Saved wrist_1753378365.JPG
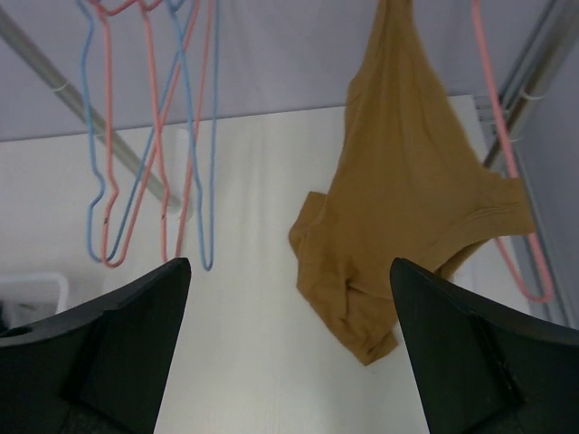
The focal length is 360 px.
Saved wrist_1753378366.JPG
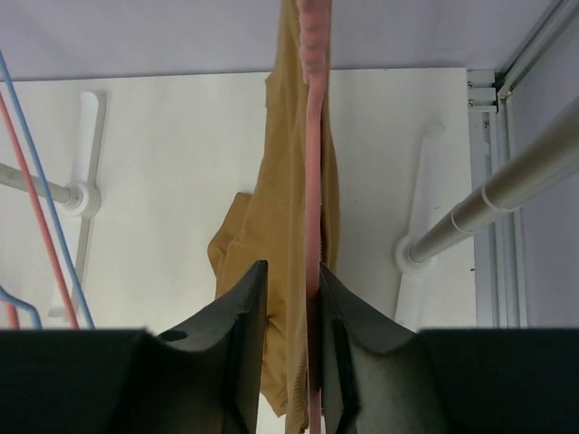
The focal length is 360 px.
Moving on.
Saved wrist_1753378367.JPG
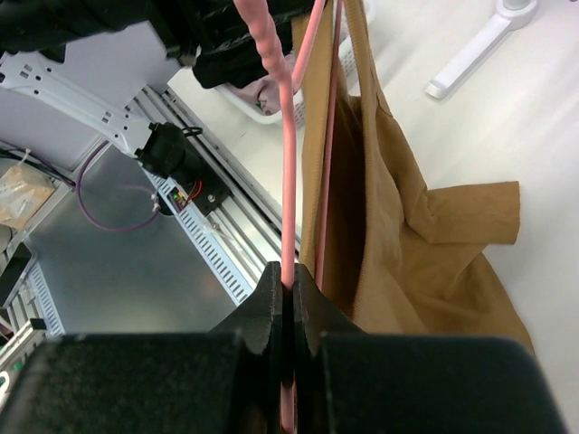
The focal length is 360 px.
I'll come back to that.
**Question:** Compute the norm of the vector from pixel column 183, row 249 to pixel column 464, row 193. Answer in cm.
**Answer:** 49.0

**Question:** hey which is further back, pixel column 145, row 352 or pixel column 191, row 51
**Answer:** pixel column 191, row 51

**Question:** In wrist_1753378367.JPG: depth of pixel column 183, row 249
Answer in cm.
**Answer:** 66.8

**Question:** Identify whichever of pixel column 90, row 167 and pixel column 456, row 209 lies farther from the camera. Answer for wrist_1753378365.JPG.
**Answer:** pixel column 90, row 167

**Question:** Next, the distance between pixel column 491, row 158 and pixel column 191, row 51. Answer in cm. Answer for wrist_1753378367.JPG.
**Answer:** 44.9

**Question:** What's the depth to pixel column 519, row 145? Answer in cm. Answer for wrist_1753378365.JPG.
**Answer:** 67.4

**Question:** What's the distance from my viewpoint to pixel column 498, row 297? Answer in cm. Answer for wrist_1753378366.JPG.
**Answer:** 47.6

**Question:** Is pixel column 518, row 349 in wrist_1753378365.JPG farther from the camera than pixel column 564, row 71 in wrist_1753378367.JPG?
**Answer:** Nope

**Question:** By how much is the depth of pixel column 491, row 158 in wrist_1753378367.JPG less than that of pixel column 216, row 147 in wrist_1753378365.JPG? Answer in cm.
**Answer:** 24.3

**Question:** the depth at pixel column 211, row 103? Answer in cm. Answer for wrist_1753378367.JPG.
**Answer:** 74.9

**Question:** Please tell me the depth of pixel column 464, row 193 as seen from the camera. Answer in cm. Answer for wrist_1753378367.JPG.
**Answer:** 49.8

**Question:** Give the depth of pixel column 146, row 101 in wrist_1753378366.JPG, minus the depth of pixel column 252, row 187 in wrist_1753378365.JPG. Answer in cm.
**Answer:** -10.4

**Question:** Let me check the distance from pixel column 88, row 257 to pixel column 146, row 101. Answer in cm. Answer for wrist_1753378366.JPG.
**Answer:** 27.0

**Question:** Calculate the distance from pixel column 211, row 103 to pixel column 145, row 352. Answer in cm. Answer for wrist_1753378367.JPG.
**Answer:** 77.9

